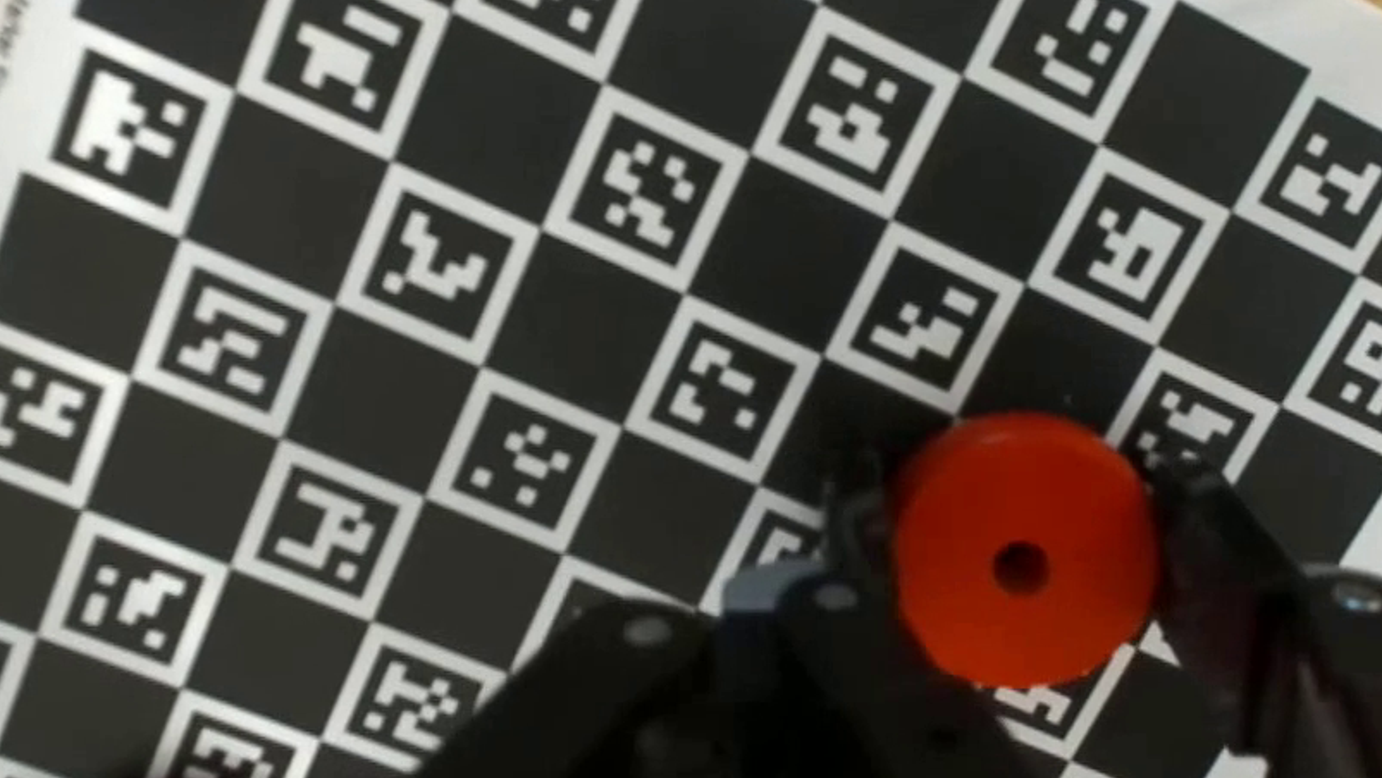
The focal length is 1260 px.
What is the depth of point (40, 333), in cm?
16.0
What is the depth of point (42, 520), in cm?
16.7
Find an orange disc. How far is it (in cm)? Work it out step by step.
Pixel: (1030, 561)
Edges: (1026, 413), (1026, 687)
Size in the image = 687 - 413 = 274 px
Real size ≈ 3.7 cm
Distance from the camera = focal length * real size / size in the image = 1260 * 3.7 / 274 = 17.0 cm
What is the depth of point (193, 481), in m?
0.166
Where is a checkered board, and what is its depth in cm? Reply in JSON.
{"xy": [623, 119], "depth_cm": 15.7}
